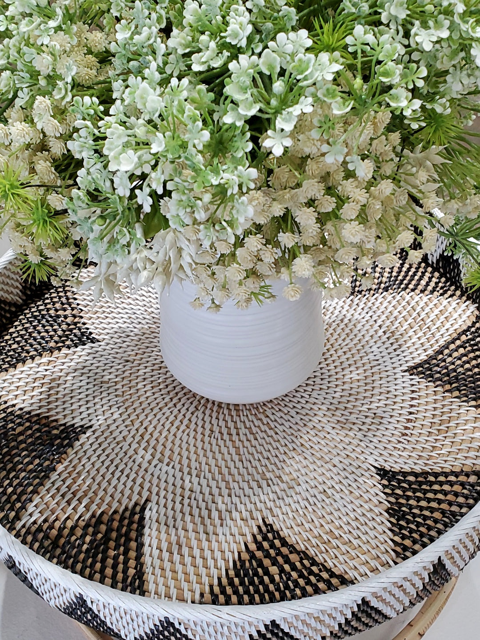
Q: Across, is the white ceramic pot at pixel x=241, y=344 bigger than 0.2 meters?
A. Yes
B. No
A: B
